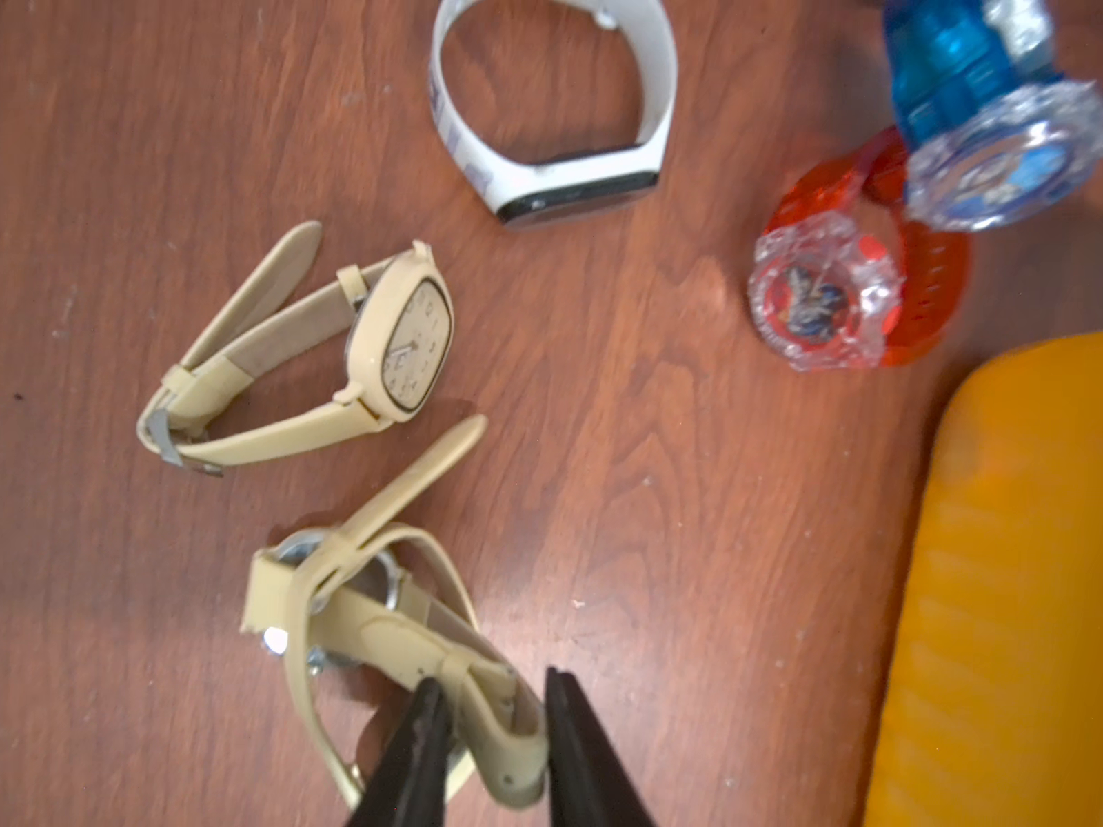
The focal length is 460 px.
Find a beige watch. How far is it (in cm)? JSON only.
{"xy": [388, 302], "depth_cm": 9.7}
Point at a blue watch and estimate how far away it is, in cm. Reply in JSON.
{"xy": [1008, 133], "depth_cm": 11.0}
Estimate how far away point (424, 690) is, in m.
0.083
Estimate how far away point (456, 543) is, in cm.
13.5
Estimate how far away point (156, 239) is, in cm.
11.6
